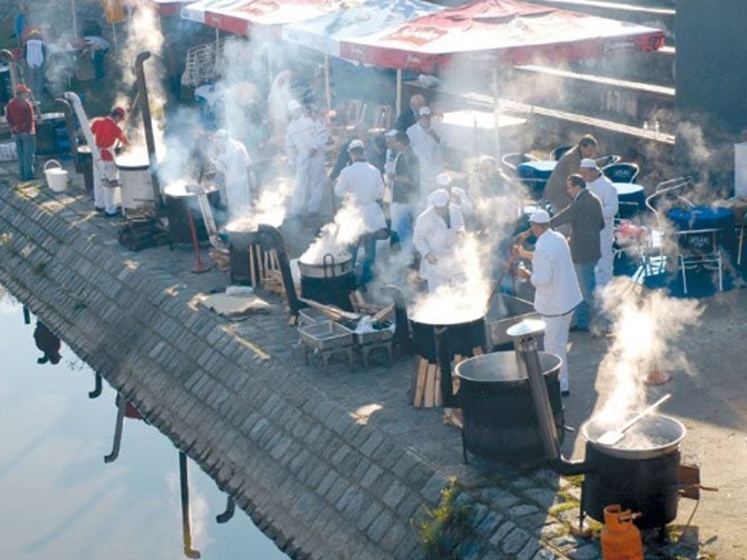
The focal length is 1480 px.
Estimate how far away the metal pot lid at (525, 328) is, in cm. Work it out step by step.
Edges: (506, 329), (545, 325)
Physical span ≈ 29.9 cm
Apparent span = sqrt((545 - 506)^2 + (329 - 325)^2) = 39 px
Distance from the camera = focal length * physical span / apparent span = 1480 * 29.9 / 39 = 1134.7 cm
